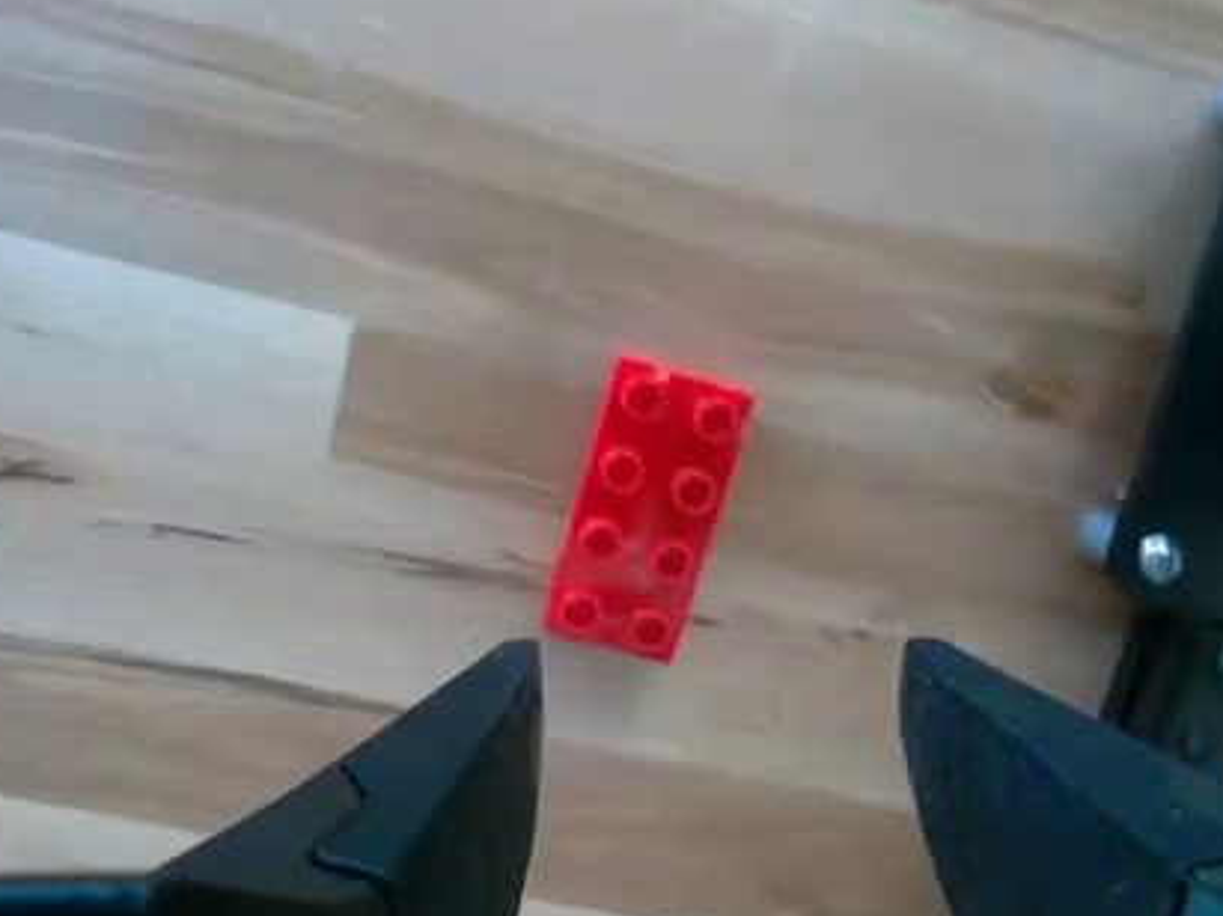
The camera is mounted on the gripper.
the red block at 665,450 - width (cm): 3.1
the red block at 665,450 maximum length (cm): 6.1
